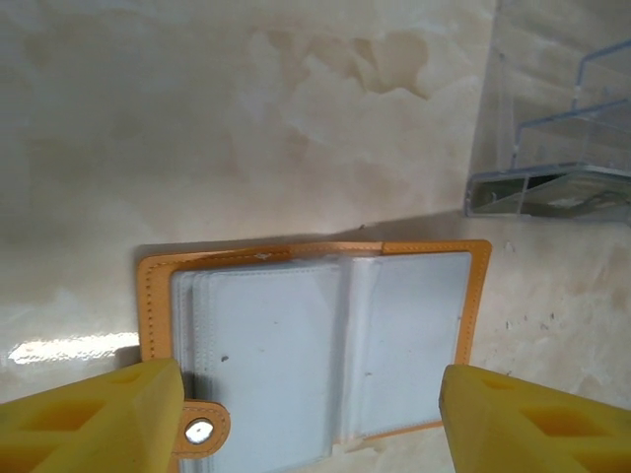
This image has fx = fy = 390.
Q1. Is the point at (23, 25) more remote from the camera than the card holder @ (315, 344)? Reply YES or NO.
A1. NO

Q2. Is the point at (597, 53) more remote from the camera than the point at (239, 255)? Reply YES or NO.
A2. YES

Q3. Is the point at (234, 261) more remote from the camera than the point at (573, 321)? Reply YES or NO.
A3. NO

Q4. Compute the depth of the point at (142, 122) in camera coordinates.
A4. 0.127 m

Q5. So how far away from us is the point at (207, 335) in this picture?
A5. 0.144 m

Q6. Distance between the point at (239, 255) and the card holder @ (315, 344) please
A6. 0.051 m

